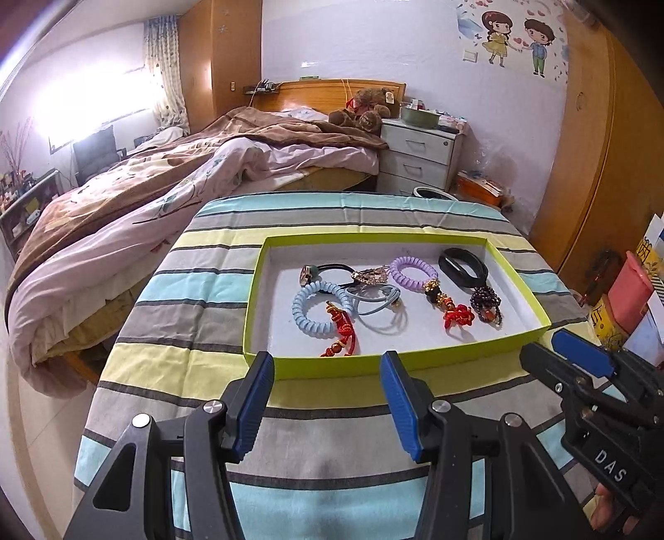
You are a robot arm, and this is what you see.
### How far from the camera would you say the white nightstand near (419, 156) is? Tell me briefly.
Approximately 111.6cm.

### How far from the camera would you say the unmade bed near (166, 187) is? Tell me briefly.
Approximately 66.4cm.

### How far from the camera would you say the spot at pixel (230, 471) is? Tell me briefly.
Approximately 12.8cm.

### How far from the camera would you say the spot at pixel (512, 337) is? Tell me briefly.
Approximately 17.4cm.

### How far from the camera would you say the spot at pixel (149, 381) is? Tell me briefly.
Approximately 16.3cm.

